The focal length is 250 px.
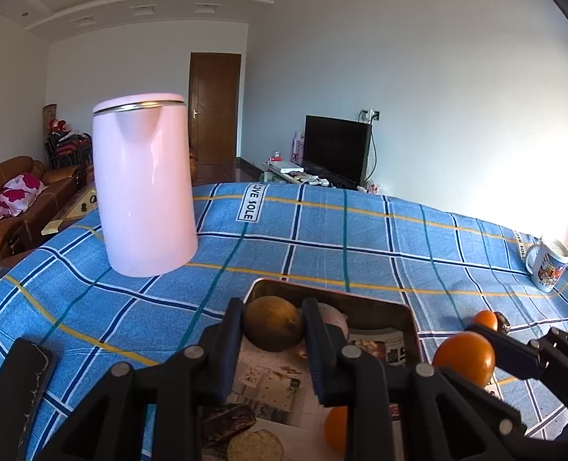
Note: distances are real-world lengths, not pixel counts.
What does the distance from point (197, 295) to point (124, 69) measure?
14.126ft

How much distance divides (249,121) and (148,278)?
400.8 centimetres

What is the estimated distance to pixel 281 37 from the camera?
8.119 feet

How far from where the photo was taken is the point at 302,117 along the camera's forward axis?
2.400 meters

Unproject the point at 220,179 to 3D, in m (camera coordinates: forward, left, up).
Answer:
(3.523, 0.938, 0.767)

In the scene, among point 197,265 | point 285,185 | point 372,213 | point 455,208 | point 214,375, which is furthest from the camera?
point 455,208

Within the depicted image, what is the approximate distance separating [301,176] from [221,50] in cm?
320.1

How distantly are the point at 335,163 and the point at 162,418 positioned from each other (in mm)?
1902

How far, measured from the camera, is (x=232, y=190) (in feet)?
1.390

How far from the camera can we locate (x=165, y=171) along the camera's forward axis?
24.7cm

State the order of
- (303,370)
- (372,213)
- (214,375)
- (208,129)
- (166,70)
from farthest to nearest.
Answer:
(208,129) → (166,70) → (372,213) → (303,370) → (214,375)

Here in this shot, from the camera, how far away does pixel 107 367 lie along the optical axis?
0.145m

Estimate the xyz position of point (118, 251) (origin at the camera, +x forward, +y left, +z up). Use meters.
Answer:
(0.254, 0.203, -0.023)

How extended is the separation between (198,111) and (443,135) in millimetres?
3768

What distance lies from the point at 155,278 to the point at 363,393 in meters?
0.279

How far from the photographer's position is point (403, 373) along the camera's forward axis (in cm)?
6.5

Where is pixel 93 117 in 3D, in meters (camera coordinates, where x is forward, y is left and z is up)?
(0.193, 0.209, 0.131)

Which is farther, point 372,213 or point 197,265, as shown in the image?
point 372,213

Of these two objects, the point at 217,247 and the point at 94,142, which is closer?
the point at 94,142

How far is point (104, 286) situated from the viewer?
236 millimetres

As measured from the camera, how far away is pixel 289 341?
97 millimetres

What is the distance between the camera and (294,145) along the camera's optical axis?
7.929ft

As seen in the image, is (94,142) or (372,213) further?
(372,213)
